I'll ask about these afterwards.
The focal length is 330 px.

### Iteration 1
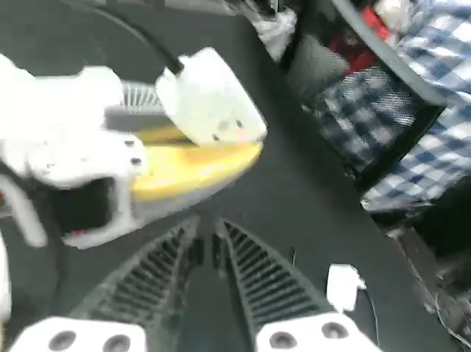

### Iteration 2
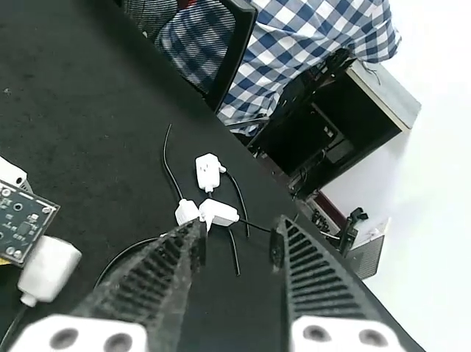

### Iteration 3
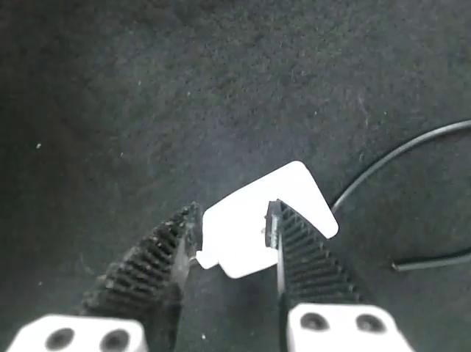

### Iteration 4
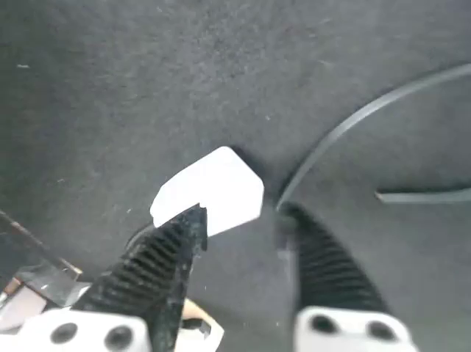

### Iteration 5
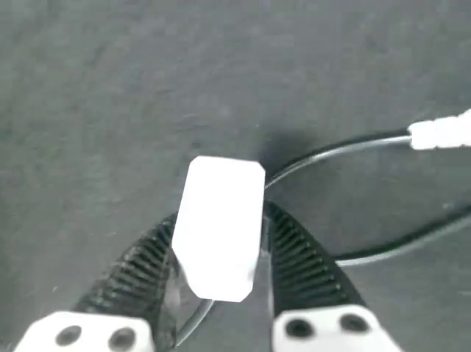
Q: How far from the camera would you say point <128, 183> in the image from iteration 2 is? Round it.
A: ~42 centimeters
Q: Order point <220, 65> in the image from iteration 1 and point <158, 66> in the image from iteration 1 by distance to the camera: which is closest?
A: Point <220, 65> in the image from iteration 1
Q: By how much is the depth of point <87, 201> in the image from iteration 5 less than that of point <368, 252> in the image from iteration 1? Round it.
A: 33 centimeters
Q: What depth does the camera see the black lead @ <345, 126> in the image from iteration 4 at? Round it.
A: ~14 centimeters
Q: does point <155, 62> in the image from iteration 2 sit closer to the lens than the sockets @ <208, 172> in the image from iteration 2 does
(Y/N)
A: N
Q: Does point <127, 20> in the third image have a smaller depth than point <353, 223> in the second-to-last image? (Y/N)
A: Y
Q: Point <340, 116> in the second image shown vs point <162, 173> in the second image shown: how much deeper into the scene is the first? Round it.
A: ~107 centimeters
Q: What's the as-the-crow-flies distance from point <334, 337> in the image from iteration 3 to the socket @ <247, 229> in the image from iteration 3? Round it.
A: ~7 centimeters
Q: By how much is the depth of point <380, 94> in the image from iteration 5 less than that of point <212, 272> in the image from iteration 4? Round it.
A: 10 centimeters
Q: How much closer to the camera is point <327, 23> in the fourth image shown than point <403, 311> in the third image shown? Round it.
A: 5 centimeters
